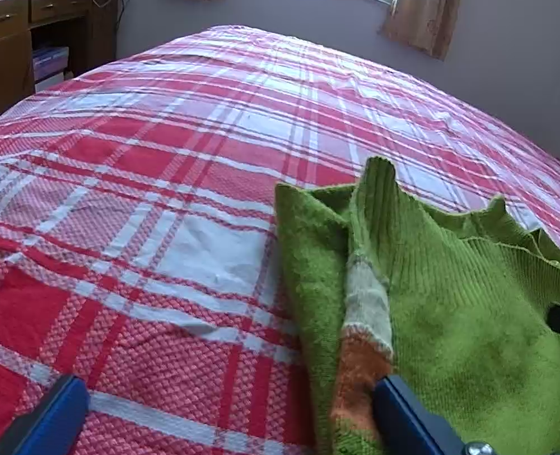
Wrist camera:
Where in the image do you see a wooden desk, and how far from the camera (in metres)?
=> <8, 44>, 0.882 m
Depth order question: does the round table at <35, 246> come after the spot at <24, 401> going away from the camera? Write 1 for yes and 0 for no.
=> I can't find the round table in this picture.
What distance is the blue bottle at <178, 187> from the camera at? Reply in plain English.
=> I can't see the blue bottle here.
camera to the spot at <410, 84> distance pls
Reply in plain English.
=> The camera sees the spot at <410, 84> at a depth of 0.879 m.
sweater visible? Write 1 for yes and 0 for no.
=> 1
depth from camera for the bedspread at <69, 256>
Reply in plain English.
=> The distance from the camera to the bedspread at <69, 256> is 0.127 m.
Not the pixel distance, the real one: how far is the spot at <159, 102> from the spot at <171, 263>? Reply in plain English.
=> The spot at <159, 102> and the spot at <171, 263> sit about 0.202 m from each other.
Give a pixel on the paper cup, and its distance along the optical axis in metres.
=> I can't see the paper cup here.
